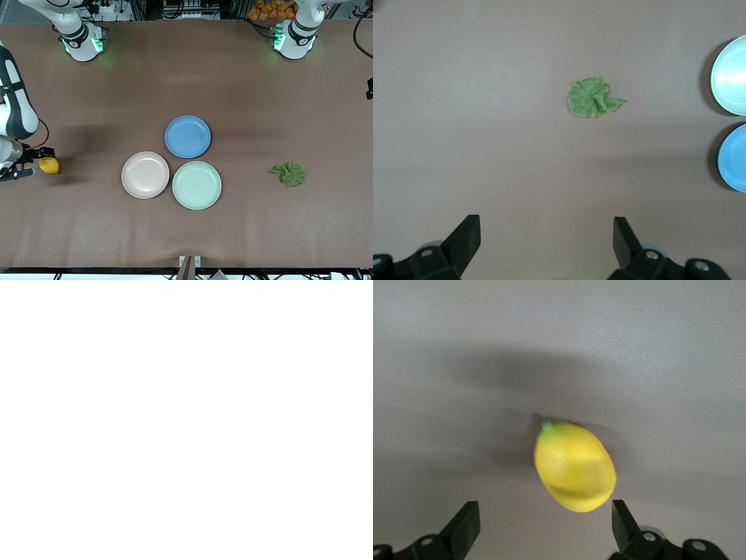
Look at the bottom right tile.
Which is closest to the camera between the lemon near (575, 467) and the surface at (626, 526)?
surface at (626, 526)
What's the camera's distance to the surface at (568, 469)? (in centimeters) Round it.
15
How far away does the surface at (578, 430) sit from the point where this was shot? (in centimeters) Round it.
16
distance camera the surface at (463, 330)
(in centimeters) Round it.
16
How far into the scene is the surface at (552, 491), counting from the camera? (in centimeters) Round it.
16
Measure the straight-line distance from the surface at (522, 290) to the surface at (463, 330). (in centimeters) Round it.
5
